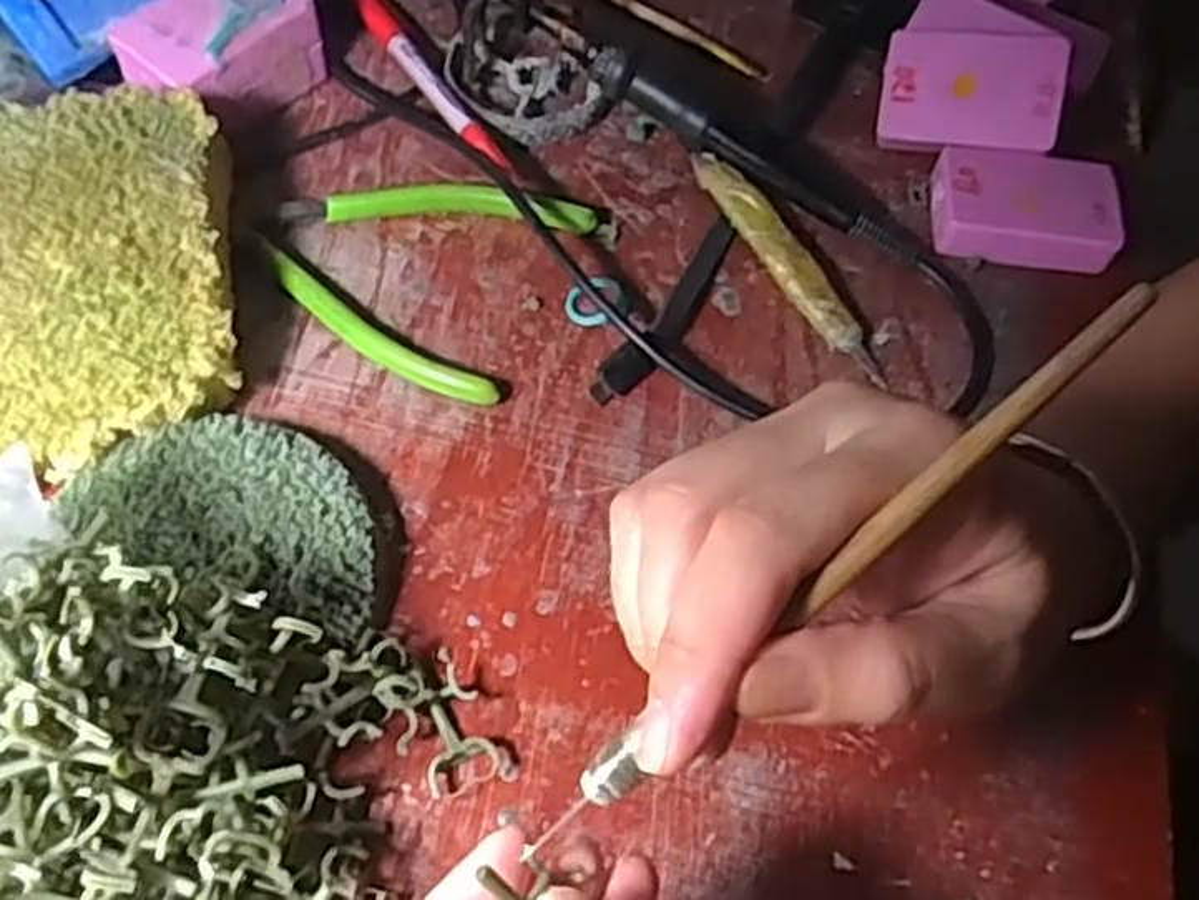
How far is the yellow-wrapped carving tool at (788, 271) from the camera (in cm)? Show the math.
Edges: (703, 152), (886, 388)
Actual size across the view ≈ 11.5 cm
Size in pixels = sqrt((886 - 703)^2 + (388 - 152)^2) = 299 px
Focal length ≈ 1060 px
Depth = focal length * actual size / size in pixels = 1060 * 11.5 / 299 = 40.8 cm
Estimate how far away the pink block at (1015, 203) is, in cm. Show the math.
Edges: (929, 205), (1124, 225)
Actual size across the view ≈ 7.9 cm
Size in pixels = sqrt((1124 - 929)^2 + (225 - 205)^2) = 196 px
Depth = focal length * actual size / size in pixels = 1060 * 7.9 / 196 = 42.7 cm
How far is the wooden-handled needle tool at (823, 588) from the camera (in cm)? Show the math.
Edges: (523, 855), (1139, 284)
Actual size across the view ≈ 16.0 cm
Size in pixels = sqrt((1139 - 523)^2 + (855 - 284)^2) = 840 px
Depth = focal length * actual size / size in pixels = 1060 * 16.0 / 840 = 20.2 cm
